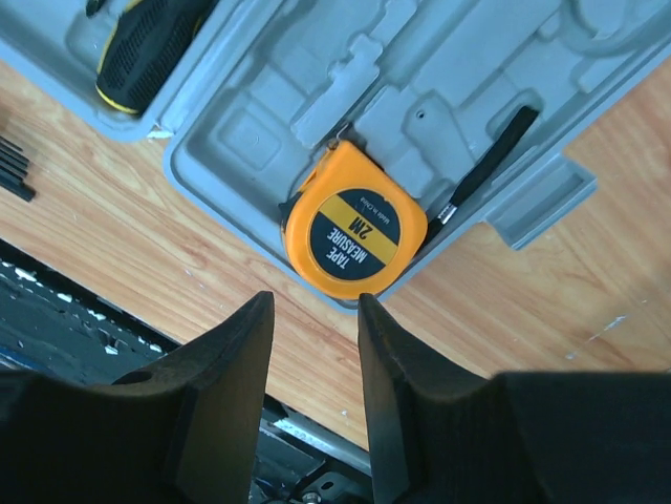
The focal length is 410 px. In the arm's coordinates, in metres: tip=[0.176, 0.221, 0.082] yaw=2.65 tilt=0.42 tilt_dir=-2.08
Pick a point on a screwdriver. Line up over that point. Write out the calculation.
Screwdriver: at (152, 36)
Where the gripper would land: (316, 267)
Error right in the image ≈ -0.058 m
Error up in the image ≈ 0.088 m
Image right, in the arm's axes = (cos(yaw), sin(yaw)) = (cos(2.65), sin(2.65)) = (-0.882, 0.472)
Image up, in the arm's axes = (-sin(yaw), cos(yaw)) = (-0.472, -0.882)
Move = error right × image right + error up × image up = -0.058 × (-0.882, 0.472) + 0.088 × (-0.472, -0.882) = (0.010, -0.105) m
Goal = tip + move = (0.176, 0.221) + (0.010, -0.105) = (0.186, 0.116) m
Length of the move = √(0.010² + (-0.105)²) = 0.105 m
Lined up already (within 0.02 m)? 0.105 ≥ 0.02, so no
